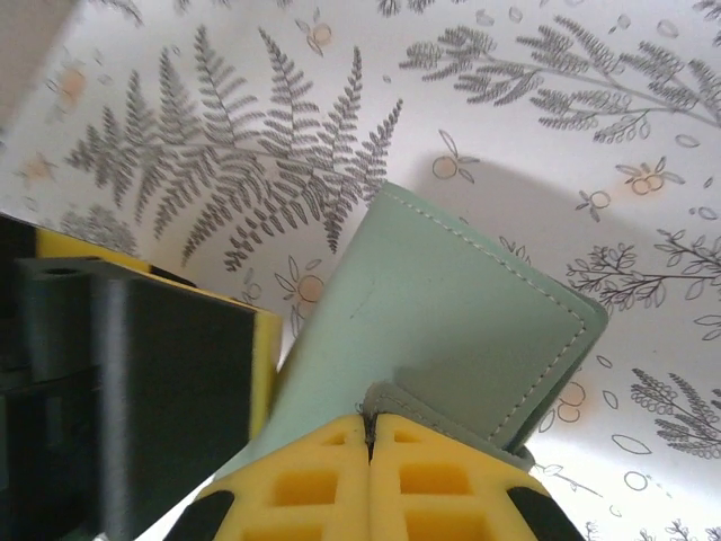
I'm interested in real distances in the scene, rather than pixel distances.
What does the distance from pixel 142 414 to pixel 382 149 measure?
0.384 ft

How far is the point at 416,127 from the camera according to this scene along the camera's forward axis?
6.33 inches

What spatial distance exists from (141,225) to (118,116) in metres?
0.052

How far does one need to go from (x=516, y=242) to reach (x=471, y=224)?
0.016 m

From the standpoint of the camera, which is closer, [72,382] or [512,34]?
[72,382]

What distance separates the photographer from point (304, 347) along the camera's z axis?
117 mm

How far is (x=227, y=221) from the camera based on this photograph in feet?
0.592

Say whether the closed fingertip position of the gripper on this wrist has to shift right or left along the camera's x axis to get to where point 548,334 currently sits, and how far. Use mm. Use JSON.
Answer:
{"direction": "right", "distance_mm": 42}

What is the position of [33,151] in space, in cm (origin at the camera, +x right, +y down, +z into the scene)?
(-16.0, -5.7, 21.1)

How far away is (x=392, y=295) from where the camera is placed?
111 mm

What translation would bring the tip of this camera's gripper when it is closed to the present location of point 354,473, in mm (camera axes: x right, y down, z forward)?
(-3, -4, -26)

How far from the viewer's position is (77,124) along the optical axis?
0.204m

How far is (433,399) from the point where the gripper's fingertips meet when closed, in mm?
21

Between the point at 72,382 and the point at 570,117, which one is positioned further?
the point at 570,117

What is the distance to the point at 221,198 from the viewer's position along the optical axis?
18.2 cm

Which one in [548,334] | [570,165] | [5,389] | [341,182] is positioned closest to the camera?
[5,389]

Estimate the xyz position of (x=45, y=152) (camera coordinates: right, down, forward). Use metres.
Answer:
(-0.153, -0.056, 0.209)

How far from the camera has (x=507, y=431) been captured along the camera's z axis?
104 millimetres

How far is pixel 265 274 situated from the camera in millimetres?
175

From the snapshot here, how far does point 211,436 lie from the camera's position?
4.20 inches

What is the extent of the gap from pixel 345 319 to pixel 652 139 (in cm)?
11.5

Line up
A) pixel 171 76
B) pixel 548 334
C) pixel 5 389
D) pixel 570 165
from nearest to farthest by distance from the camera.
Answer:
pixel 5 389 → pixel 548 334 → pixel 570 165 → pixel 171 76

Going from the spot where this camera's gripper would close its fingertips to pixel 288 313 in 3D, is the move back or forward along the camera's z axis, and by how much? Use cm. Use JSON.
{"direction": "forward", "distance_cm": 7.8}

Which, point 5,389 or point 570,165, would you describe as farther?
point 570,165

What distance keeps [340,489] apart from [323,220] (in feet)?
0.387

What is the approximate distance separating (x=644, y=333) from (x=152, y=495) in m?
0.145

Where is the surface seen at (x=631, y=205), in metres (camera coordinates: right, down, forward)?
(0.086, -0.021, 0.141)
